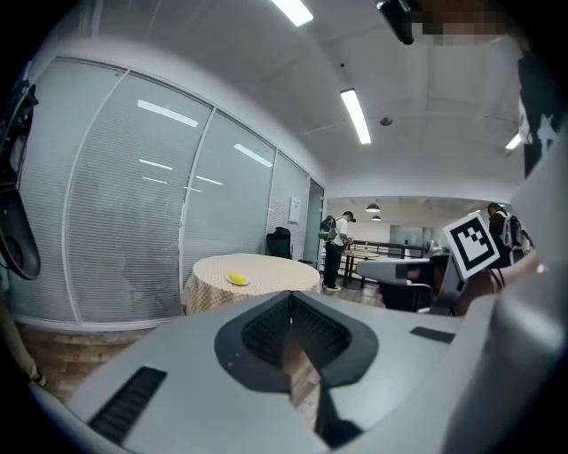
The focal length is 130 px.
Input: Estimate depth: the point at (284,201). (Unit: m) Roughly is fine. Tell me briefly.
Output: The depth is 2.2 m.
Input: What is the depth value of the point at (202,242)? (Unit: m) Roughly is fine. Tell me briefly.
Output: Roughly 1.2 m.
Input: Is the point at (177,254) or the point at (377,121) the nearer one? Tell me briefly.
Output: The point at (177,254) is closest.
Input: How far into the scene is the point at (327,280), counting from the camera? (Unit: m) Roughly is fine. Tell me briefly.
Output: Looks like 2.4 m.
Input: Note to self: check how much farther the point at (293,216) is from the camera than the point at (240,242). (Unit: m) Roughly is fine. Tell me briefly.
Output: Just about 0.8 m.
